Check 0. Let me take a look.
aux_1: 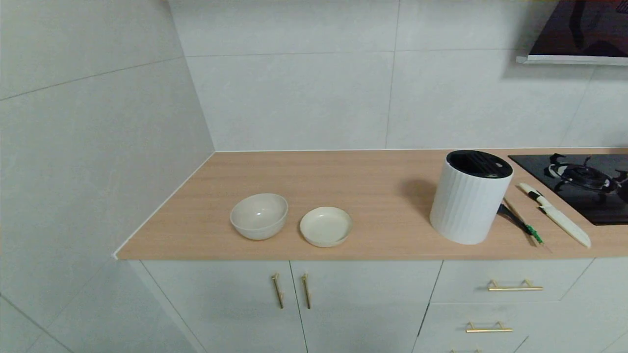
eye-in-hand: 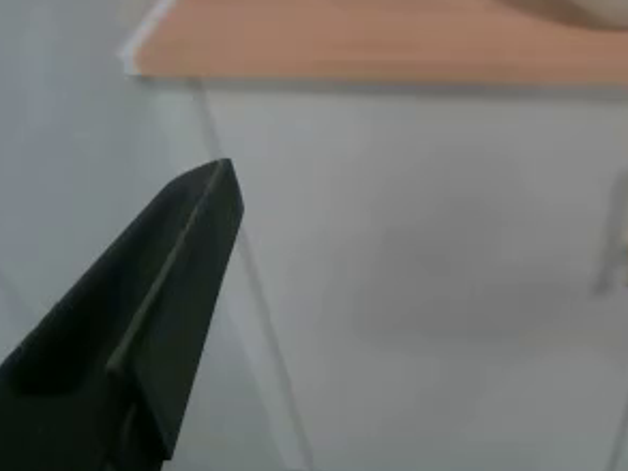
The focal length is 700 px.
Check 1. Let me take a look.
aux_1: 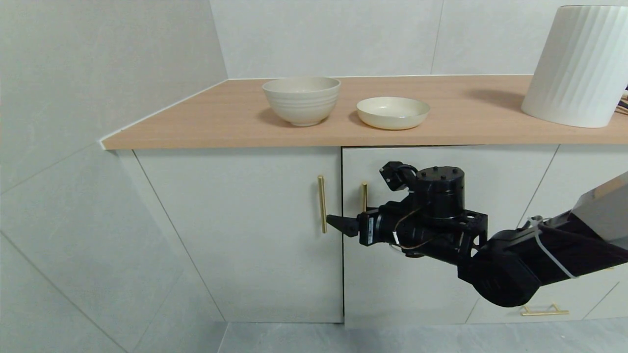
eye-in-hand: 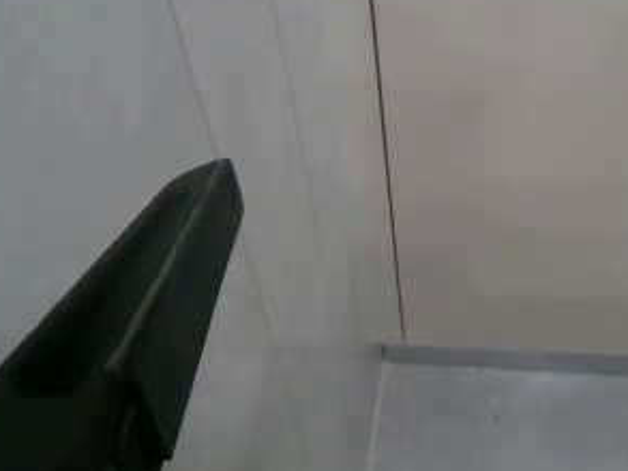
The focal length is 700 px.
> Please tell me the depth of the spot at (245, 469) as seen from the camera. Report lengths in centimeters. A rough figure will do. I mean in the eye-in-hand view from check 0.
Roughly 85 centimeters.
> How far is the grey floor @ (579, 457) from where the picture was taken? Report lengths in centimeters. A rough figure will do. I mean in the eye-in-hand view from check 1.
Roughly 73 centimeters from the viewpoint.
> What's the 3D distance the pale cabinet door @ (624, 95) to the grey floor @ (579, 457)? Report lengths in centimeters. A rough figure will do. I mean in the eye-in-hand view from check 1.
Roughly 43 centimeters.
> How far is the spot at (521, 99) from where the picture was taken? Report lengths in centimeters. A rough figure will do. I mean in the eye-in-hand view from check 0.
That's 50 centimeters.
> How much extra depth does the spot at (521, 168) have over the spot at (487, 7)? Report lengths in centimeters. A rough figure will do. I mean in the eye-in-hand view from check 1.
Approximately 9 centimeters.
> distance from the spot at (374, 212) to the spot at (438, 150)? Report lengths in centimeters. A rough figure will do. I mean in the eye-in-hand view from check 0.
My estimate is 9 centimeters.
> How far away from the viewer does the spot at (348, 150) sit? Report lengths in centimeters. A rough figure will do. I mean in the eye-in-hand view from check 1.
Somewhere near 58 centimeters.
